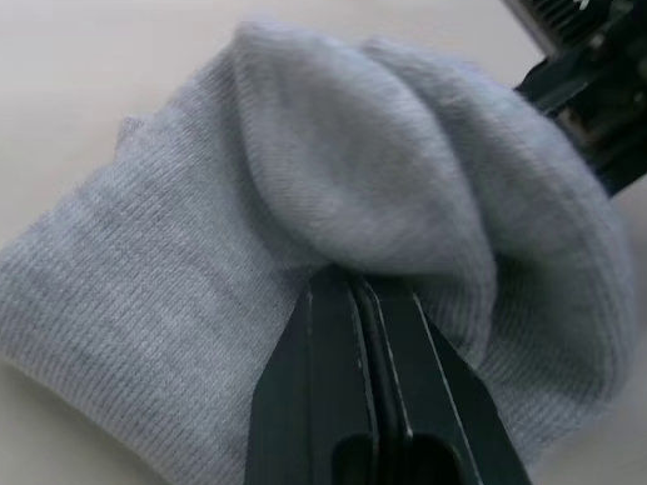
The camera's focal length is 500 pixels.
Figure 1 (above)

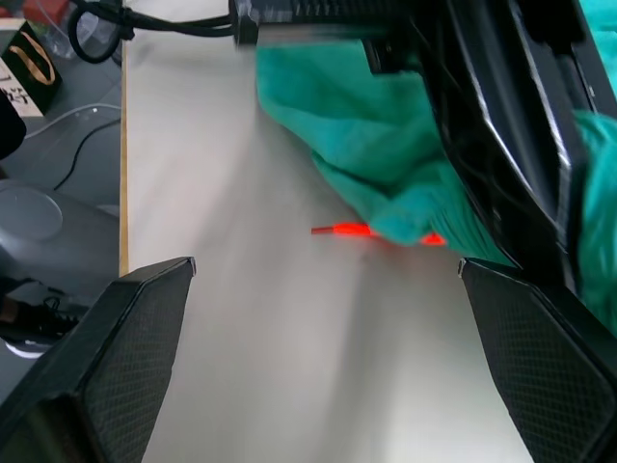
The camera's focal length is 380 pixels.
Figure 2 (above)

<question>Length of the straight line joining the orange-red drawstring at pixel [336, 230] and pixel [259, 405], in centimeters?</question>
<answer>8.0</answer>
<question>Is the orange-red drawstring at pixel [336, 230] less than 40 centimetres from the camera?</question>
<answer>yes</answer>
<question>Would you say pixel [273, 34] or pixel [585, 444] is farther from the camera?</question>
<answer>pixel [273, 34]</answer>
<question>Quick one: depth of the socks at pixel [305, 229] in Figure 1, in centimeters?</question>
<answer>8.6</answer>
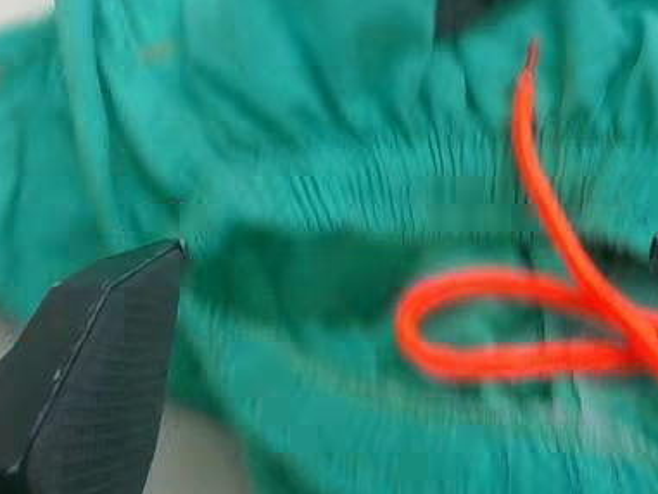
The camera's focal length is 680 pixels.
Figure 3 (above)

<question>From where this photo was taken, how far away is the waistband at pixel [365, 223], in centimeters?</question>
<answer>14.7</answer>
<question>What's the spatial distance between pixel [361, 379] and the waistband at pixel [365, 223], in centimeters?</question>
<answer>3.3</answer>
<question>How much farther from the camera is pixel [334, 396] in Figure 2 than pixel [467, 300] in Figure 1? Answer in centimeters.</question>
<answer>6.6</answer>
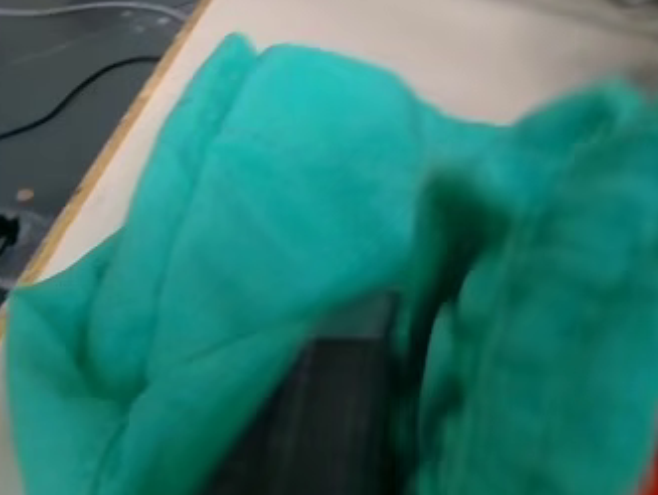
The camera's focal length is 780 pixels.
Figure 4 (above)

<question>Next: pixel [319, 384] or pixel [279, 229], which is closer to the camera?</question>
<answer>pixel [319, 384]</answer>
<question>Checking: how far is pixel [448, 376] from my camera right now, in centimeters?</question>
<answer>7.0</answer>
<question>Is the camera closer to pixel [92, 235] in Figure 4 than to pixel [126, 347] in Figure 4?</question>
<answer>no</answer>
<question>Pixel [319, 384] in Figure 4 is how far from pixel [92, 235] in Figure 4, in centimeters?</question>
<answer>8.8</answer>
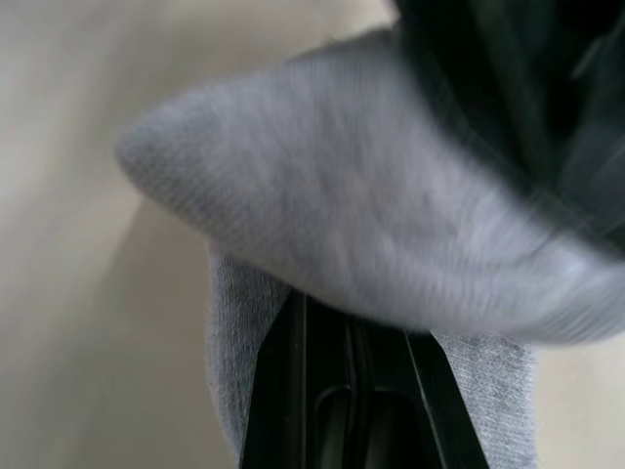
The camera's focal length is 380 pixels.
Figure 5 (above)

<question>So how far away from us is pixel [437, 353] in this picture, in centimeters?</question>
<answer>6.2</answer>
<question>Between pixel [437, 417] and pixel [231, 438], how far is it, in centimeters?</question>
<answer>3.8</answer>
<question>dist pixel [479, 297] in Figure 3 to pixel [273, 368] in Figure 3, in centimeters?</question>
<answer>4.8</answer>
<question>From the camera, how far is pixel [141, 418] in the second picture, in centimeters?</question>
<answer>6.8</answer>
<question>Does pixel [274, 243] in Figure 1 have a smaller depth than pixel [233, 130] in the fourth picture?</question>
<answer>yes</answer>
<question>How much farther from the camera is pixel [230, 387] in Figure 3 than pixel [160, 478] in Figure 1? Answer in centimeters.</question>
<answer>5.3</answer>
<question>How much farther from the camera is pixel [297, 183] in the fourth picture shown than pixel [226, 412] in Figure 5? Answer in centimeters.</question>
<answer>6.0</answer>
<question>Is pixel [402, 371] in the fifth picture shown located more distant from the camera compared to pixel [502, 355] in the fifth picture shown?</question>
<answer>no</answer>
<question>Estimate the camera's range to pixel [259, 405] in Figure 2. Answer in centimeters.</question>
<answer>14.3</answer>
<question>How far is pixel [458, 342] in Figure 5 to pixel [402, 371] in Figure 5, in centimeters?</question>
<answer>2.4</answer>
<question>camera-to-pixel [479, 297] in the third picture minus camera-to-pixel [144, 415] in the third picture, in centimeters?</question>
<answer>6.8</answer>
